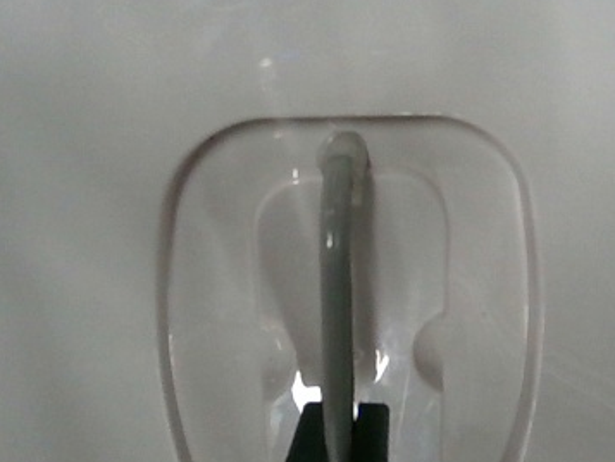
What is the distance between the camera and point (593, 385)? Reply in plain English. Relative to the camera, point (593, 385) sits at a depth of 172 millimeters.
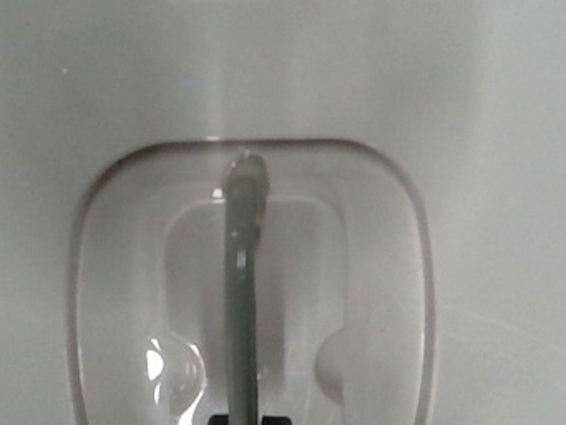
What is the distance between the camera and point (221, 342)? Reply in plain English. Relative to the camera, point (221, 342) sits at a depth of 211 millimeters.
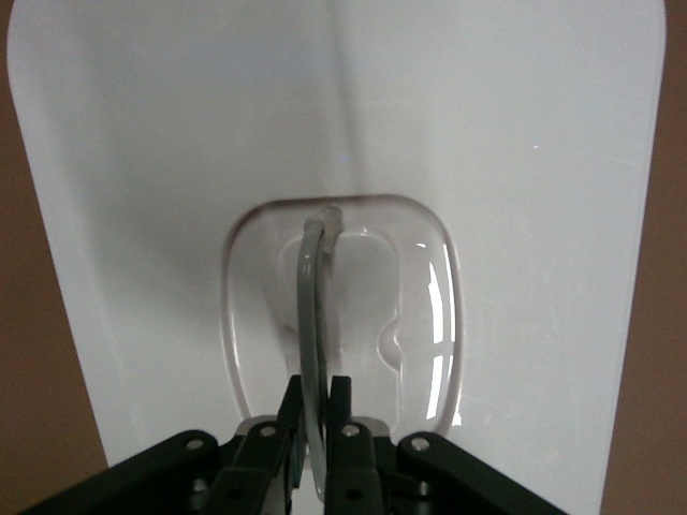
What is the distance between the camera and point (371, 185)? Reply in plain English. Relative to the camera, point (371, 185) sits at a depth of 189 millimeters.
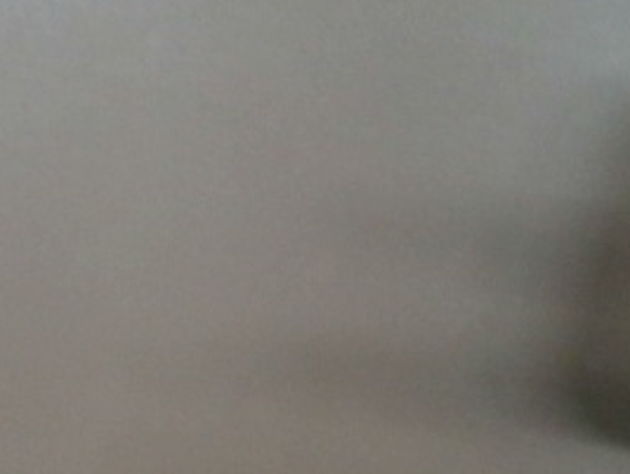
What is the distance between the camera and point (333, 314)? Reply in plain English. Relative to the camera, point (333, 314) sits at a depth of 616 millimeters.
